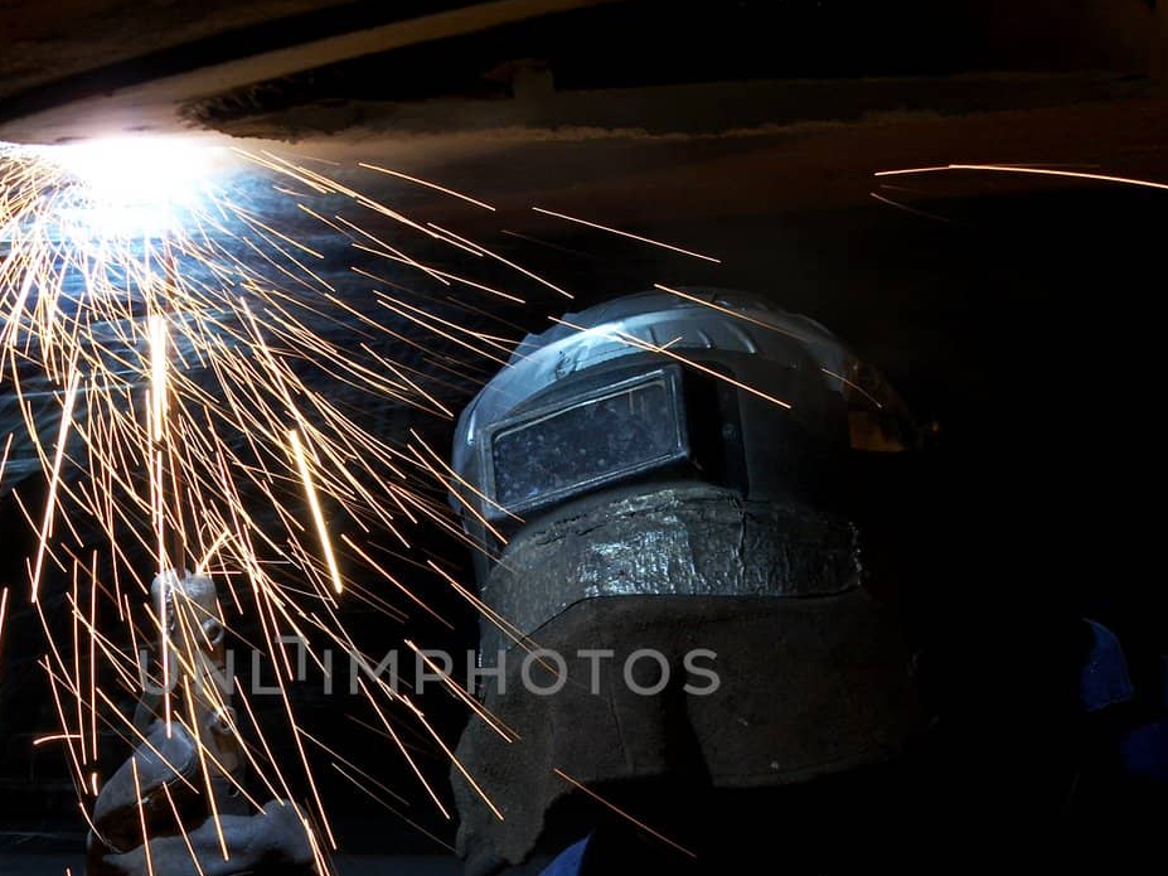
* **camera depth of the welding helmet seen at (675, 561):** 0.910 metres
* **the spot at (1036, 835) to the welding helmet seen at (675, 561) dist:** 0.270 metres
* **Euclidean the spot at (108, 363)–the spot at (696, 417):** 0.586 metres
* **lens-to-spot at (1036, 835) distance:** 0.974 metres
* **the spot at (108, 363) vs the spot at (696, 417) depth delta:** 0.416 metres
